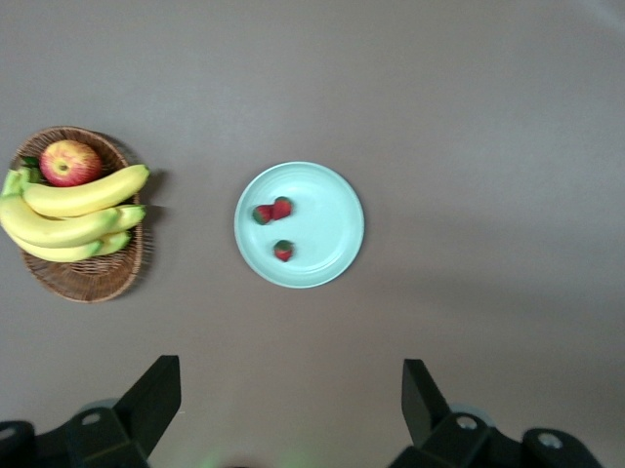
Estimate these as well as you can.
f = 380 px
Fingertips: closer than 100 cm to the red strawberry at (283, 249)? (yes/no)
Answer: Yes.
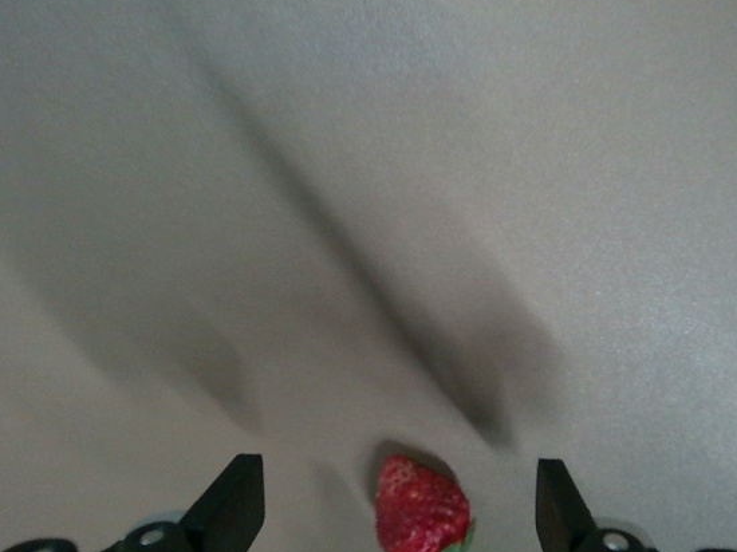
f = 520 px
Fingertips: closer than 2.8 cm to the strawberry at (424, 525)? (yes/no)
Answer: Yes.
